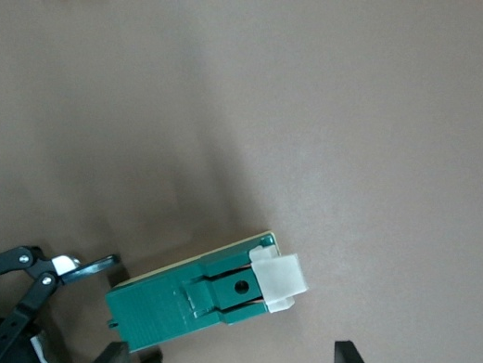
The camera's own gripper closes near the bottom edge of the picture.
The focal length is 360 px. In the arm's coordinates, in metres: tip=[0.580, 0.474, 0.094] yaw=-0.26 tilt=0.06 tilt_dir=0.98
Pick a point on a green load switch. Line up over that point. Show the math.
Green load switch: at (241, 280)
Spot straight below the gripper: (235, 316)
Gap right in the image ≈ 0.004 m
Gap up in the image ≈ 0.021 m
Image right, in the arm's axes = (cos(yaw), sin(yaw)) = (cos(-0.26), sin(-0.26)) = (0.966, -0.257)
Image up, in the arm's axes = (-sin(yaw), cos(yaw)) = (0.257, 0.966)
Move = gap right × image right + gap up × image up = 0.004 × (0.966, -0.257) + 0.021 × (0.257, 0.966) = (0.009, 0.019) m
Goal = tip + move = (0.580, 0.474) + (0.009, 0.019) = (0.589, 0.493) m
Length of the move = √(0.009² + 0.019²) = 0.021 m
Lined up before the move (within 0.02 m)? 0.021 ≥ 0.02, so no
